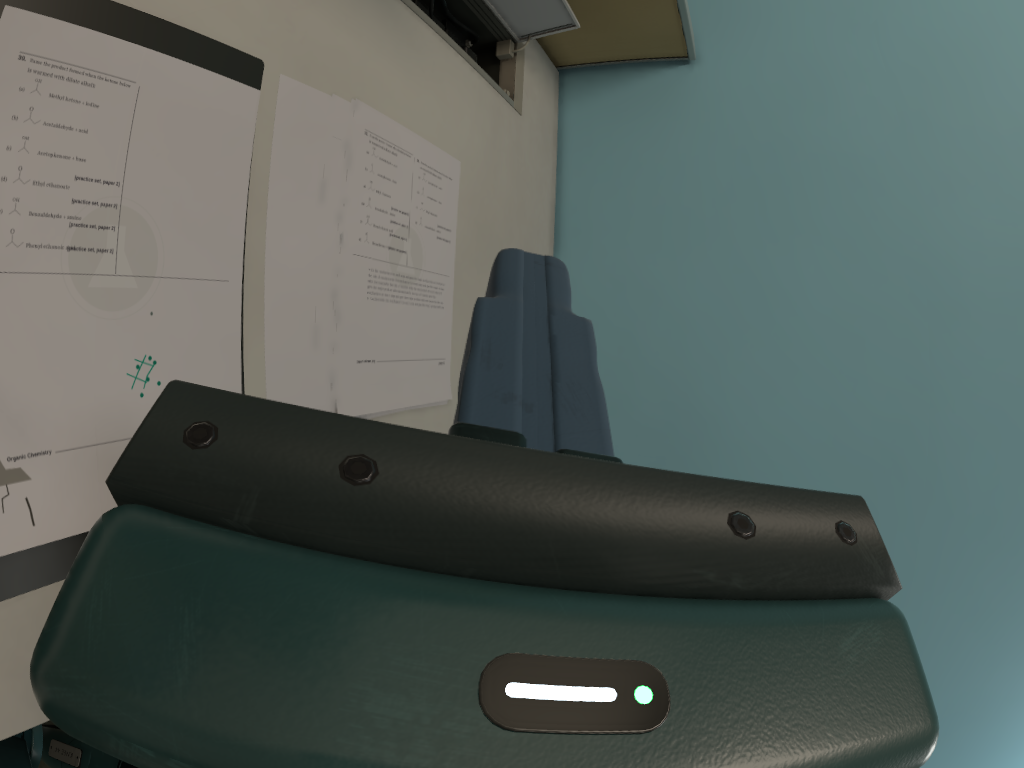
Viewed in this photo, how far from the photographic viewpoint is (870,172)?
2.431 feet

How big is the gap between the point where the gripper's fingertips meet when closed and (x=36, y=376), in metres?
0.268

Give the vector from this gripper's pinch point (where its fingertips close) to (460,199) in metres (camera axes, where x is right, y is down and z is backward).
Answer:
(-0.068, -0.201, -0.484)

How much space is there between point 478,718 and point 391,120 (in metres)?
0.546

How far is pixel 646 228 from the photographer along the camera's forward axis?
91.1cm

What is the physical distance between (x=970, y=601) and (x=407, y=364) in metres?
1.085

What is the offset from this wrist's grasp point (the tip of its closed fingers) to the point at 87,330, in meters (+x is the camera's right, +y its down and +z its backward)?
(-0.247, -0.002, -0.086)

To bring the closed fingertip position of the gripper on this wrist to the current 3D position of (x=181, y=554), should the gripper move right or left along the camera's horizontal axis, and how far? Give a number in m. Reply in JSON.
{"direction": "left", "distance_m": 0.037}

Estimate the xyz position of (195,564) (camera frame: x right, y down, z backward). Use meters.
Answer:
(-0.032, 0.018, -0.045)

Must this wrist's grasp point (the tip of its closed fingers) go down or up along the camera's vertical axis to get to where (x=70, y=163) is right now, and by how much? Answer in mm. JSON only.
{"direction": "up", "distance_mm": 94}

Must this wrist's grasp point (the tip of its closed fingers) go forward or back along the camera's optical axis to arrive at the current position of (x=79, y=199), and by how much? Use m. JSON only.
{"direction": "forward", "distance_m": 0.068}

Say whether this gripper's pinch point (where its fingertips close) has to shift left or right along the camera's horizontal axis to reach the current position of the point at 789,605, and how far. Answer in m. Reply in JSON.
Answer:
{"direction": "right", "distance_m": 0.032}

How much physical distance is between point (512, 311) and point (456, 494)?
63mm

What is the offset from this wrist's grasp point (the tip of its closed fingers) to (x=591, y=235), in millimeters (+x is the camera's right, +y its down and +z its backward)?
(143, -246, -801)

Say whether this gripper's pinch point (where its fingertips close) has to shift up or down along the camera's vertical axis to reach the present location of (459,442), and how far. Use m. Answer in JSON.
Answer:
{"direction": "down", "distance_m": 0.036}

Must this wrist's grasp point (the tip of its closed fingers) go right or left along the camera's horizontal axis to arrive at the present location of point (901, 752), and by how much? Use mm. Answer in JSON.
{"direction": "right", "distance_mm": 44}

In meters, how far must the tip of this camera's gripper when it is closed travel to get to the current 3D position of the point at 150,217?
0.267

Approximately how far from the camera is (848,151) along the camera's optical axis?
2.472ft

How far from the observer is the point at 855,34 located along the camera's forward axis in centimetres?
71.4

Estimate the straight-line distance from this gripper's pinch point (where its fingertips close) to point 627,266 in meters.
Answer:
0.826
